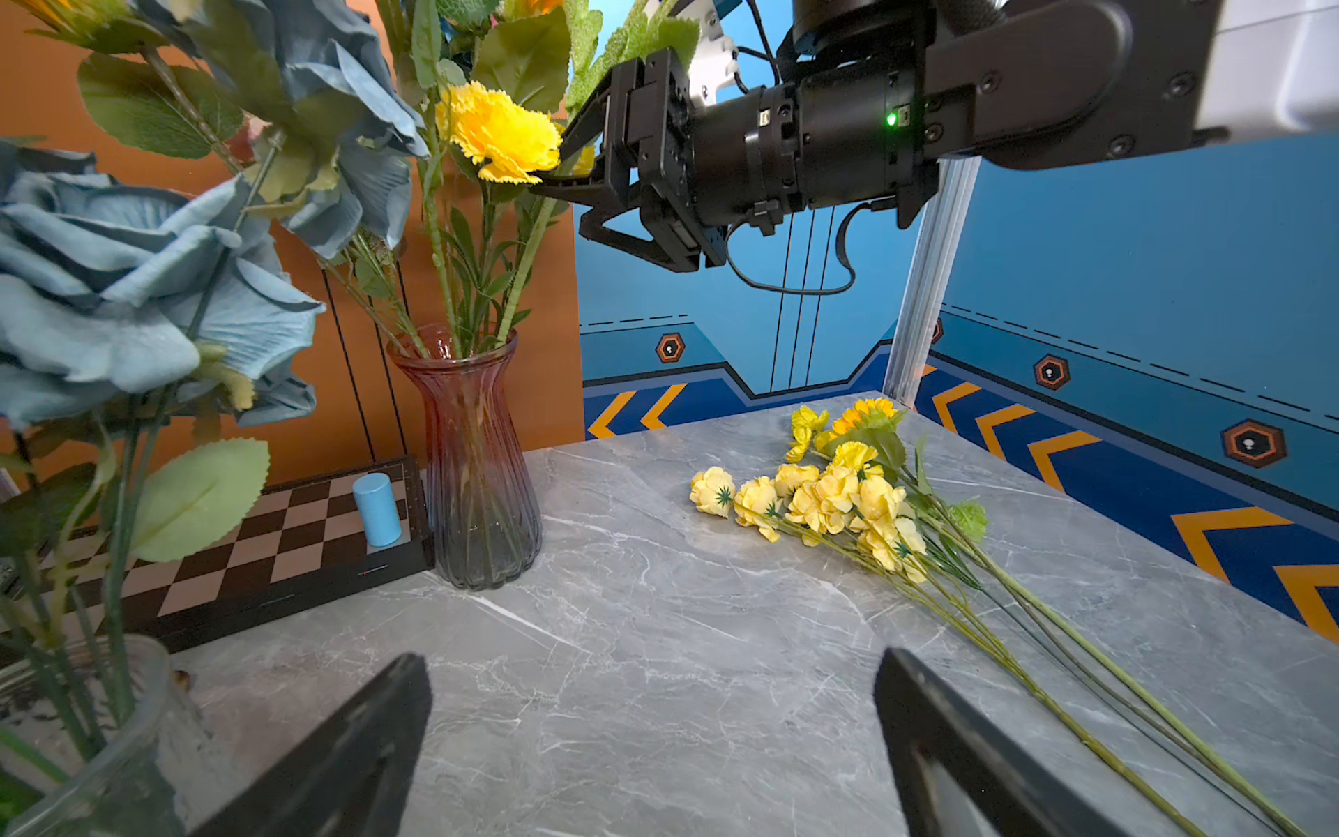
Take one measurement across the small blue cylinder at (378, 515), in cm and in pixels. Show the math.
Real size ≈ 6.4 cm
Edge pixels: (368, 474), (386, 544)
Size in pixels = √((386 - 368)² + (544 - 474)²) = 72 px
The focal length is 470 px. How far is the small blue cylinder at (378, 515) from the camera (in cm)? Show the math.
Depth = focal length · real size / size in pixels = 470 · 6.4 / 72 = 41.8 cm
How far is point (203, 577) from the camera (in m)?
0.396
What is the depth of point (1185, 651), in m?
0.395
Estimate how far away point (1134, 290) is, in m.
0.552
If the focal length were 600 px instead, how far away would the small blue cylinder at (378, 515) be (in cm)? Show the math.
Depth = focal length · real size / size in pixels = 600 · 6.4 / 72 = 53.3 cm
